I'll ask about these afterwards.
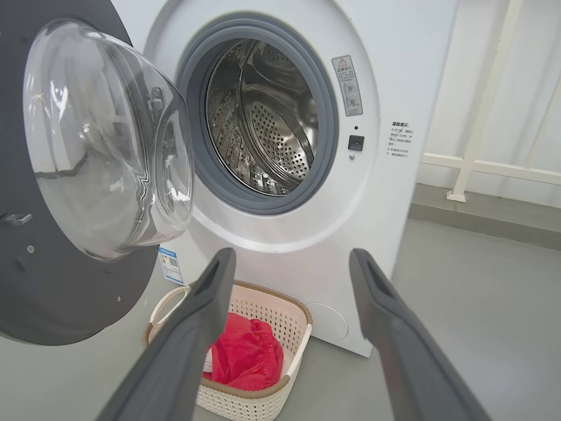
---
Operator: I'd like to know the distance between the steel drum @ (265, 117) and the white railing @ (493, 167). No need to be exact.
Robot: ~97 centimeters
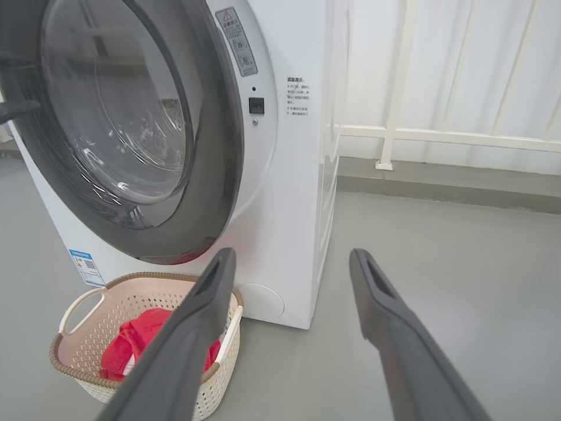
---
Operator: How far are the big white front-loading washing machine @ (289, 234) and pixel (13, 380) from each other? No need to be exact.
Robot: ~64 centimeters
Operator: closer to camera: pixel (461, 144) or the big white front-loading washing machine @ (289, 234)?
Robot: The big white front-loading washing machine @ (289, 234)
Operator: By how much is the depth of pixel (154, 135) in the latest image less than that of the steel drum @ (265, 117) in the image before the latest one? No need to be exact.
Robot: 40 centimeters
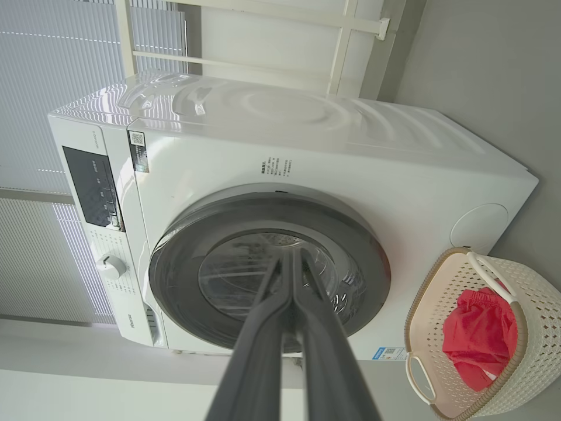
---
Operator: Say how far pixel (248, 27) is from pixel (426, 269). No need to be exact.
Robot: ~121 centimeters
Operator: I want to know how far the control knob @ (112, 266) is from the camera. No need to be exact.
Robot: ~59 centimeters
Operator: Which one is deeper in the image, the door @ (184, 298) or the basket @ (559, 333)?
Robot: The door
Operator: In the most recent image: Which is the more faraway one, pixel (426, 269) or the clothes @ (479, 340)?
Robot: Pixel (426, 269)
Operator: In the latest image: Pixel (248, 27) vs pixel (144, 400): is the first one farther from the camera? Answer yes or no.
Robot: No
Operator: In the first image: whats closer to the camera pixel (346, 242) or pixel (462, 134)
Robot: Pixel (346, 242)
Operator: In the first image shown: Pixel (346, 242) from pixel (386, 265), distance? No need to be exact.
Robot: ~8 centimeters
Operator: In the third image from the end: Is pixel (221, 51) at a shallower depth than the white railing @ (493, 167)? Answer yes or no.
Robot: Yes
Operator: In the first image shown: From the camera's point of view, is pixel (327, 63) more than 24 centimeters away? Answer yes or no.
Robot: Yes
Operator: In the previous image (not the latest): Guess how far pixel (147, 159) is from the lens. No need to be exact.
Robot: ~56 centimeters
